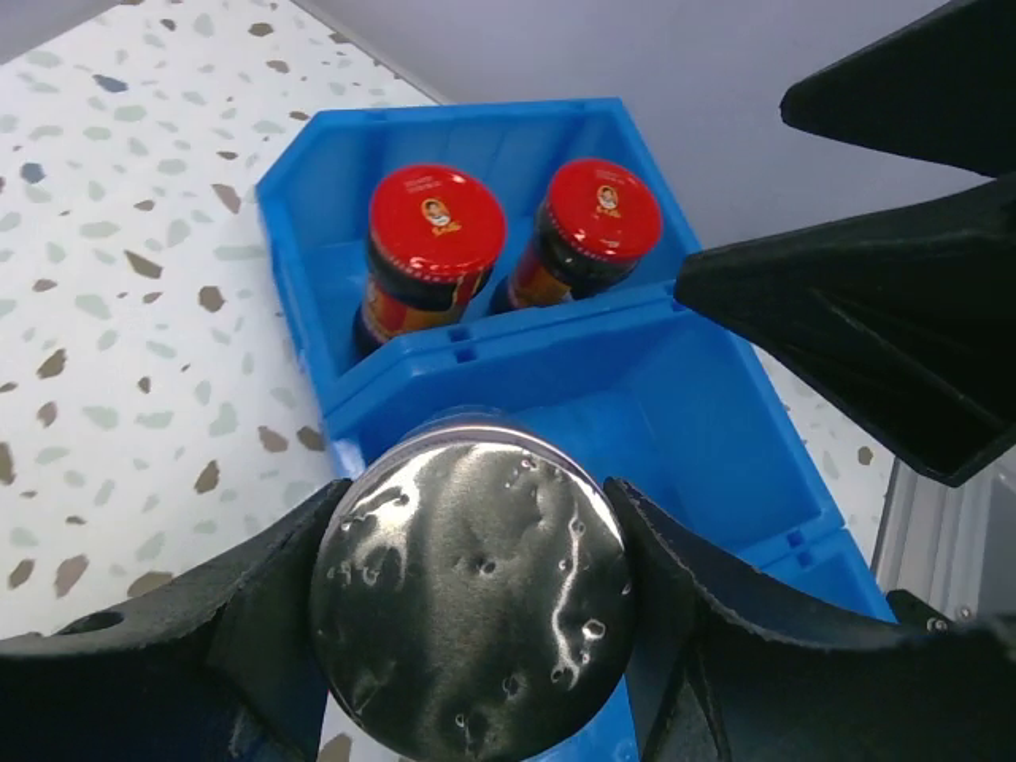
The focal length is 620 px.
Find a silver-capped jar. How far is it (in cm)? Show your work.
Position in the image: (473, 607)
Endpoints: (311, 590), (631, 590)
Apparent span = 631 - 311 = 320 px
Real span ~ 5.5 cm
Depth = focal length * real span / apparent span = 620 * 5.5 / 320 = 10.7 cm
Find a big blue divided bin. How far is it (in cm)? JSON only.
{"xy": [637, 384], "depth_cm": 45.1}
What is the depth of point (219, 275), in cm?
39.6
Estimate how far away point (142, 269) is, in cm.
38.2
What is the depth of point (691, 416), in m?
0.41
